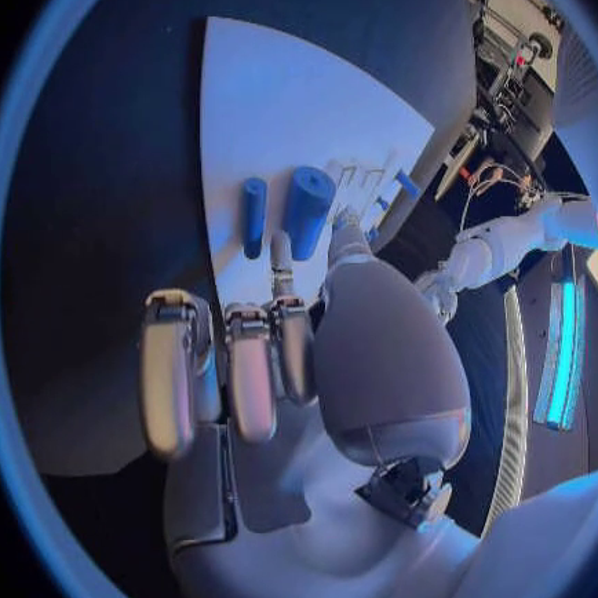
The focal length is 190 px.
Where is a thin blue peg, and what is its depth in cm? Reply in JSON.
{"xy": [255, 215], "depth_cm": 10.6}
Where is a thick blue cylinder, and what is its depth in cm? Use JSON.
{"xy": [307, 211], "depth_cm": 12.5}
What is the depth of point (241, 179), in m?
0.100
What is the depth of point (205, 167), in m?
0.078
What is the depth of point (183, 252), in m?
0.101
